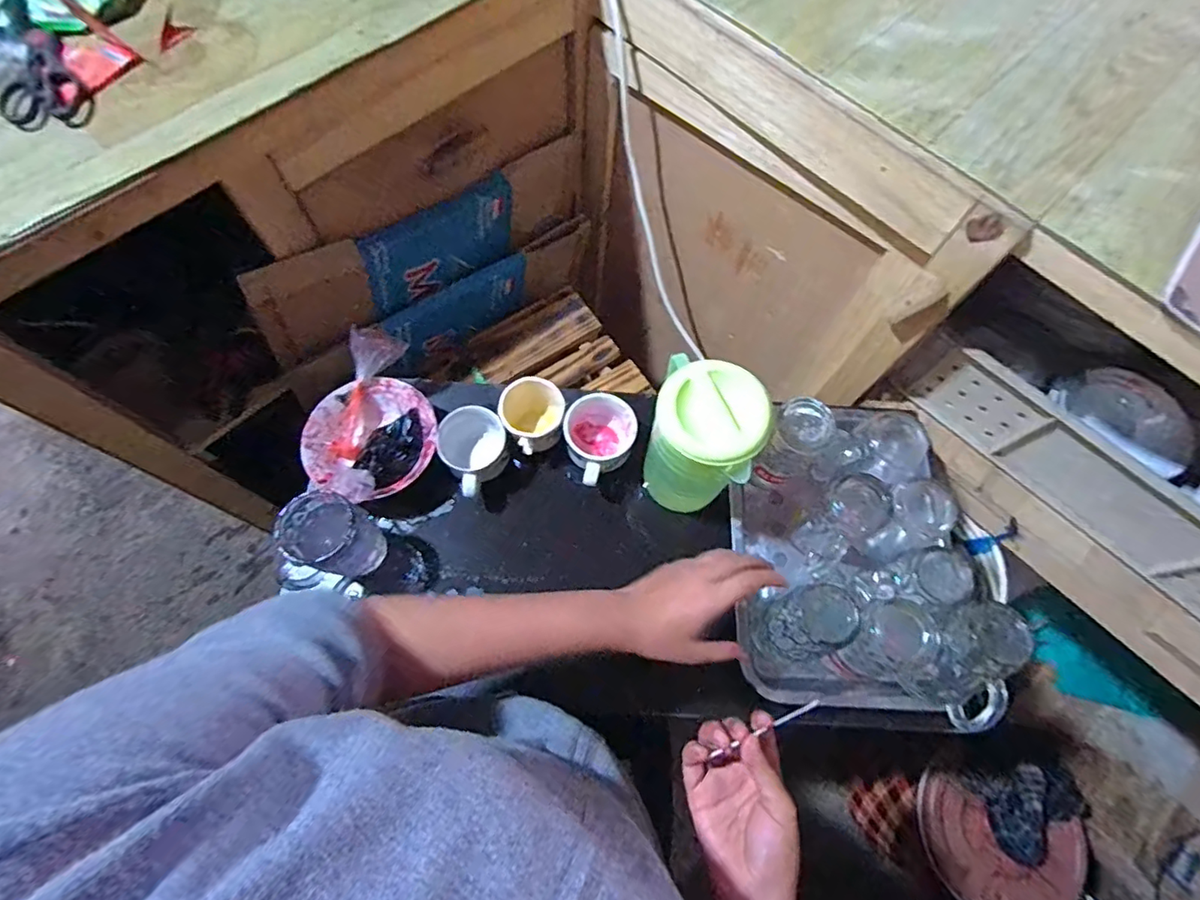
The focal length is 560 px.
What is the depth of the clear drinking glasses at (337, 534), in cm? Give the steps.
Opposite edges: (272, 536), (385, 536)
Real span ≈ 12.3 cm
Span in the image = 385 - 272 = 113 px
Depth = focal length * real span / span in the image = 560 * 12.3 / 113 = 61.0 cm
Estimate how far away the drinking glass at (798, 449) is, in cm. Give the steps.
Opposite edges: (814, 398), (775, 490)
Real span ≈ 12.1 cm
Span in the image = sqrt((814 - 775)^2 + (490 - 398)^2) = 100 px
Depth = focal length * real span / span in the image = 560 * 12.1 / 100 = 67.8 cm
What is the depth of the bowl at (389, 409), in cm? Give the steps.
Opposite edges: (300, 436), (438, 437)
Real span ≈ 17.0 cm
Span in the image = sqrt((438 - 300)^2 + (437 - 436)^2) = 138 px
Depth = focal length * real span / span in the image = 560 * 17.0 / 138 = 69.0 cm
